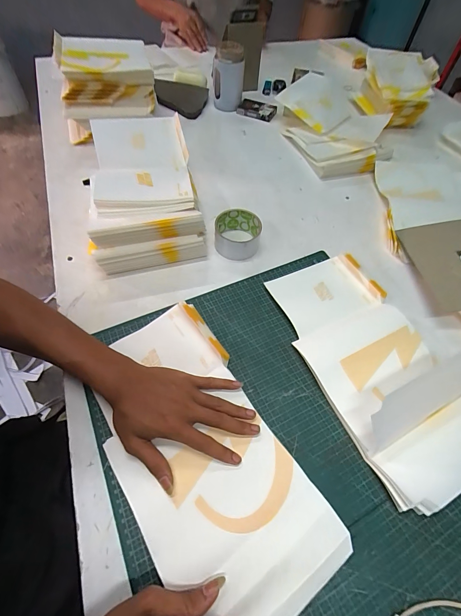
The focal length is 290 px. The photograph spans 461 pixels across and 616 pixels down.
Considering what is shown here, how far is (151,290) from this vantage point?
0.484 metres

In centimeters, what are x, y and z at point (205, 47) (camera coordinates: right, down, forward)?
(-11.1, -113.5, 127.5)

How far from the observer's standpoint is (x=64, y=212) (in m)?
0.611

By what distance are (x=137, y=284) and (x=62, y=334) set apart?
157 mm

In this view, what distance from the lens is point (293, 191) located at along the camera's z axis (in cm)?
62.4

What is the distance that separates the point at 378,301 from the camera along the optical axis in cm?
47.4

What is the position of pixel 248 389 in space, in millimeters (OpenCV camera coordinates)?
(24, 111, 399)

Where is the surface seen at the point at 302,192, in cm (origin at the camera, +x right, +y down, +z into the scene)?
(15.8, -25.1, 63.9)

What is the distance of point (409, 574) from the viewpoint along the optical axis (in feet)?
1.001

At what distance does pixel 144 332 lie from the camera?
0.427 meters

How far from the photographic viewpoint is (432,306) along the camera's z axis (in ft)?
1.611

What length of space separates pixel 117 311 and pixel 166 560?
1.037 ft

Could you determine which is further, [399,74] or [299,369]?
[399,74]

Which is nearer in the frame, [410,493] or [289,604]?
[289,604]

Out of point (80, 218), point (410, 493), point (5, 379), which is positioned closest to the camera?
point (410, 493)

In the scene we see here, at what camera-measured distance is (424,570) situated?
1.009 feet

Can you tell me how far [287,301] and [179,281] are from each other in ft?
0.601

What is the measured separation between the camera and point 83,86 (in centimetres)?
69.1

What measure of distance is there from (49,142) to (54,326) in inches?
26.21

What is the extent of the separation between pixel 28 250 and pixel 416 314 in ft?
5.550

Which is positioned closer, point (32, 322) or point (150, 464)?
point (150, 464)

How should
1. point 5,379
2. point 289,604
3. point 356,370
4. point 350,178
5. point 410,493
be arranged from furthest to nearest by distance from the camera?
1. point 5,379
2. point 350,178
3. point 356,370
4. point 410,493
5. point 289,604

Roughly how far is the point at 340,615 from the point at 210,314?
1.202ft
